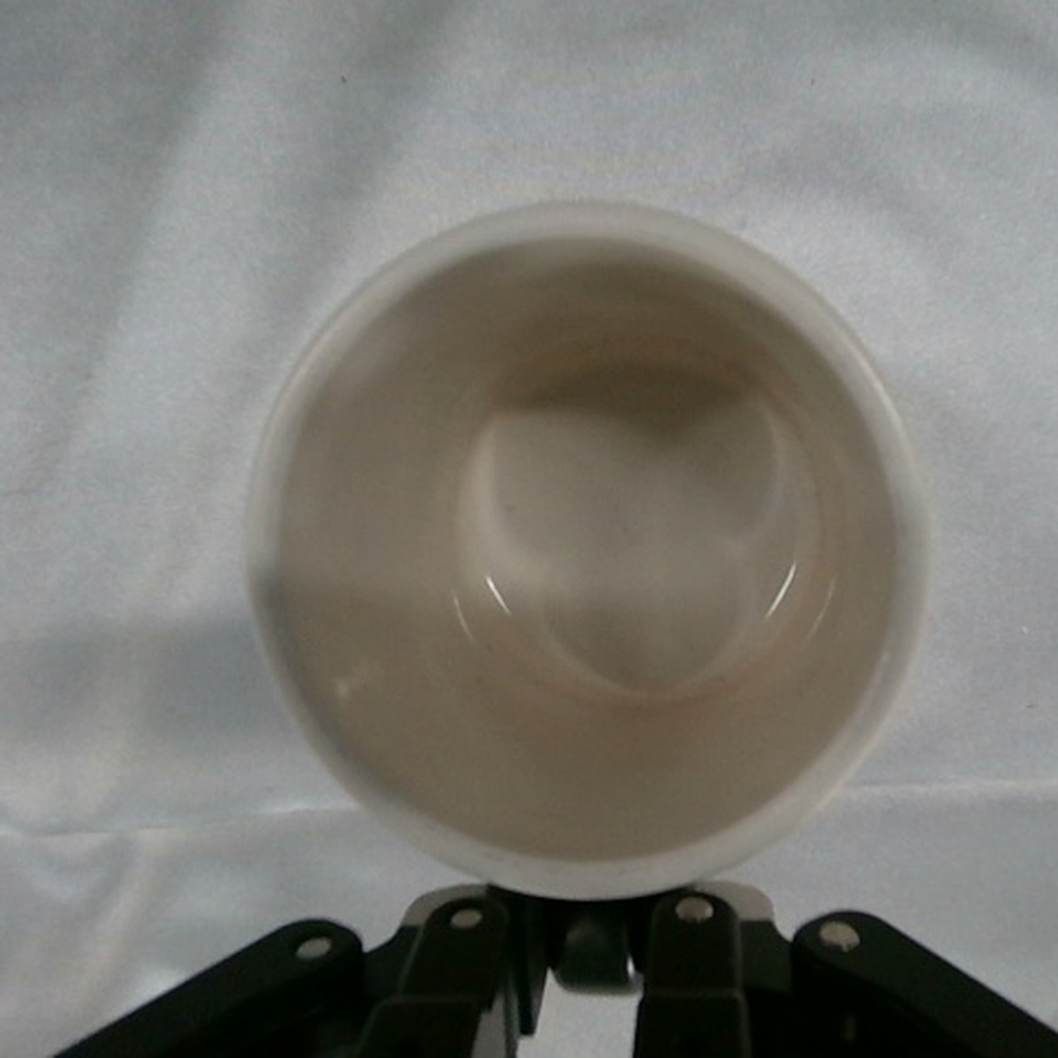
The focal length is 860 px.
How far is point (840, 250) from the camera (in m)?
0.216
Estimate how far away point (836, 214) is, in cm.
21.5
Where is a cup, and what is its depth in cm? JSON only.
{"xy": [587, 527], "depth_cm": 19.4}
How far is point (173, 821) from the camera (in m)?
0.238
